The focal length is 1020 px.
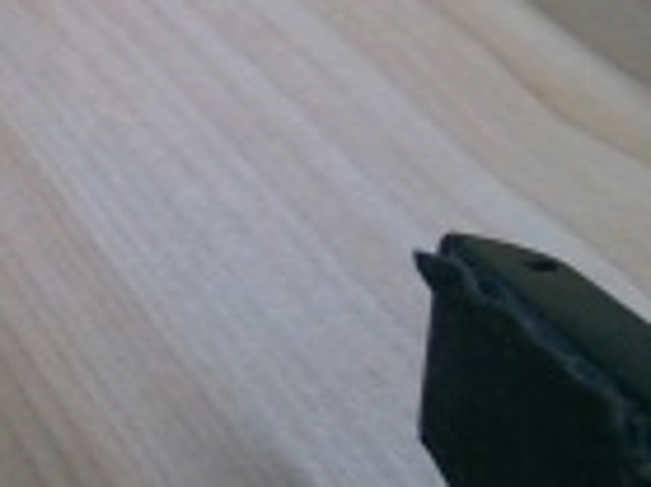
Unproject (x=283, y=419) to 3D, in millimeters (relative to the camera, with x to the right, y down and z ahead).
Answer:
(-6, 22, 132)

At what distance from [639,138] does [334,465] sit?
0.231 ft

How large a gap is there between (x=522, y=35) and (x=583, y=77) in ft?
0.037

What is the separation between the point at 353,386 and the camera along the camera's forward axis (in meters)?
0.136

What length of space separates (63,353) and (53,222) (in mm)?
20

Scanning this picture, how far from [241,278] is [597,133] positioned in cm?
5.9

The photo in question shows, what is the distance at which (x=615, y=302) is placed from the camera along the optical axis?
88 mm

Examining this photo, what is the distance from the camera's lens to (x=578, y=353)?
8.0 cm

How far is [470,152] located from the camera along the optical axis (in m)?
0.158

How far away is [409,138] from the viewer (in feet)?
0.517

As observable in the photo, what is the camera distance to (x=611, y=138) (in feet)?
0.536

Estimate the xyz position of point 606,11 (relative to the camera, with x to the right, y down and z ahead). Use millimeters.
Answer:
(43, -37, 176)

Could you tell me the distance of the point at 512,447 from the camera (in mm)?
87

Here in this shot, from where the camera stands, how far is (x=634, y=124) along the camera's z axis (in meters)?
0.166

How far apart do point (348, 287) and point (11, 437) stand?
0.162ft

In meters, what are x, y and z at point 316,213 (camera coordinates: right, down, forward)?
(-0.002, -0.004, 0.148)

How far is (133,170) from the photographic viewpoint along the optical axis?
14.6cm
